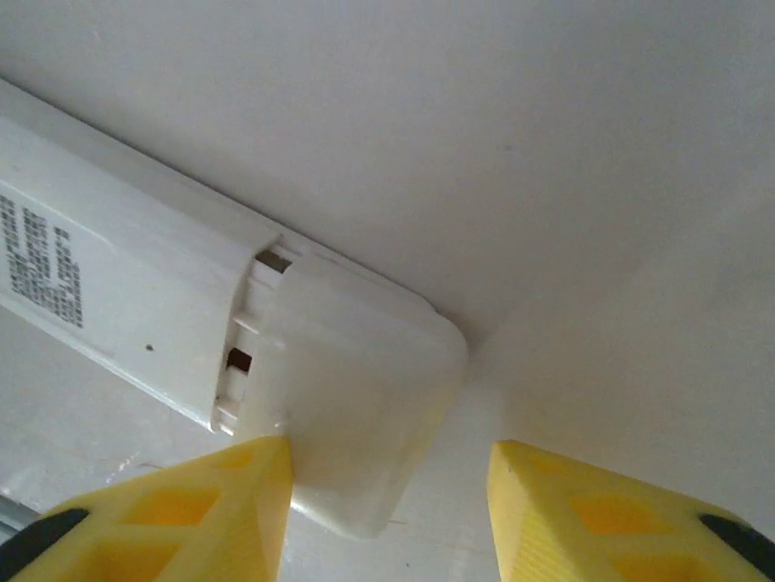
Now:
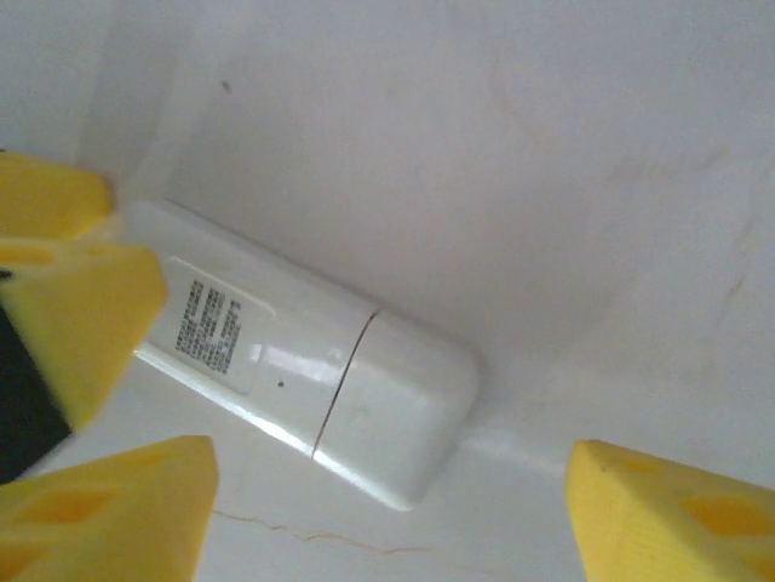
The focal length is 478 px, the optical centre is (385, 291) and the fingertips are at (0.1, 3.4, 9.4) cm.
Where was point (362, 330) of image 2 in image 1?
[243, 279]
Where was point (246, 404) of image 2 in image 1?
[120, 369]
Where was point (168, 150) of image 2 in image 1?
out of view
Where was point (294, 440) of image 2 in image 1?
[192, 416]
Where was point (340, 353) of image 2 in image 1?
[214, 311]
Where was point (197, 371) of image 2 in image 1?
[50, 322]
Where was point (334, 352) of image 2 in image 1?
[206, 309]
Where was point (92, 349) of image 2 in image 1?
out of view
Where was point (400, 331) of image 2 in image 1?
[307, 274]
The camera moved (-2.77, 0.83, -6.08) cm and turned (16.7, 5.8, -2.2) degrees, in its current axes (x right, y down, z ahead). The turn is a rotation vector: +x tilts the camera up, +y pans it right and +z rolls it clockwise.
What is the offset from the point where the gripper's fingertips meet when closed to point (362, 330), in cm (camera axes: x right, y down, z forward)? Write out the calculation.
Same point in image 1: (243, 279)
Lens distortion: small
With the camera's turn undone = (243, 279) rotated by (-16.7, -5.8, 2.2) degrees = (180, 417)
Parallax in x = 180 - 362 = -182 px
Pixels from centre = 180 - 385 = -205 px
Depth = (focal length * move right - pixels from centre * move ahead) / parallax = (478 * (-2.77) - (-205) * (-6.08)) / (-182) = (-1324.06 - 1246.4) / (-182) = -2570.46 / (-182) = 14.1 cm
Right of the camera = (x - centre x) * depth / focal length = (362 - 385) * 14.1 / 478 = -0.7 cm
Down from the camera = (y - centre y) * depth / focal length = (330 - 291) * 14.1 / 478 = 1.2 cm
From the fingertips = (right, down, depth) - fingertips = (-0.7, 1.2, 14.1) - (0.1, 3.4, 9.4) = (-0.8, -2.2, 4.7) cm
Between the fingers? no
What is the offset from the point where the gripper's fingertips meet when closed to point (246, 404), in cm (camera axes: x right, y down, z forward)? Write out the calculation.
Same point in image 1: (120, 369)
Lens distortion: small
With the camera's turn undone = (120, 369) rotated by (-16.7, -5.8, 2.2) degrees = (15, 522)
Parallax in x = 15 - 246 = -231 px
Pixels from centre = 15 - 385 = -370 px
Depth = (focal length * move right - pixels from centre * move ahead) / parallax = (478 * (-2.77) - (-370) * (-6.08)) / (-231) = (-1324.06 - 2249.6) / (-231) = -3573.66 / (-231) = 15.5 cm
Right of the camera = (x - centre x) * depth / focal length = (246 - 385) * 15.5 / 478 = -4.5 cm
Down from the camera = (y - centre y) * depth / focal length = (404 - 291) * 15.5 / 478 = 3.7 cm
From the fingertips = (right, down, depth) - fingertips = (-4.5, 3.7, 15.5) - (0.1, 3.4, 9.4) = (-4.6, 0.3, 6.1) cm
Between the fingers? no
